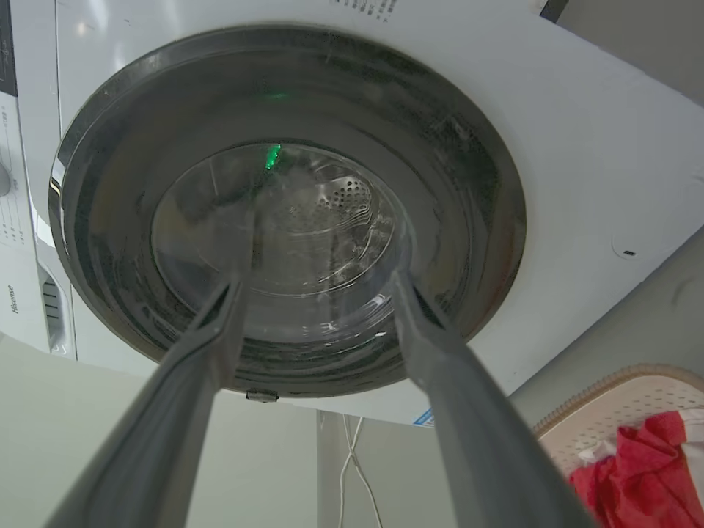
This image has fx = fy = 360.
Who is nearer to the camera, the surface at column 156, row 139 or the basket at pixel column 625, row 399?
The surface at column 156, row 139

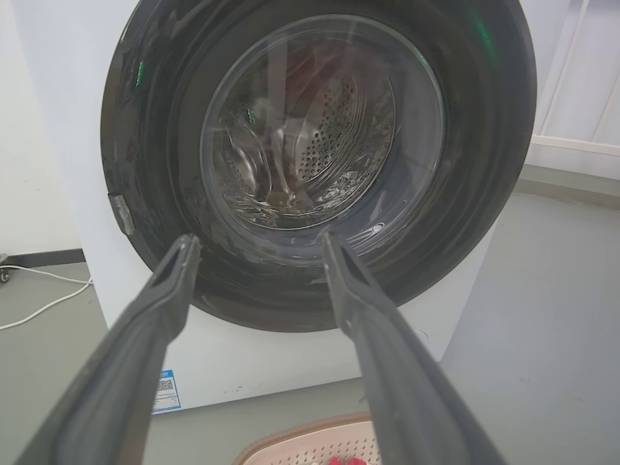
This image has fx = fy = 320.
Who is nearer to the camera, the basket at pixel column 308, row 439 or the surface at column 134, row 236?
The surface at column 134, row 236

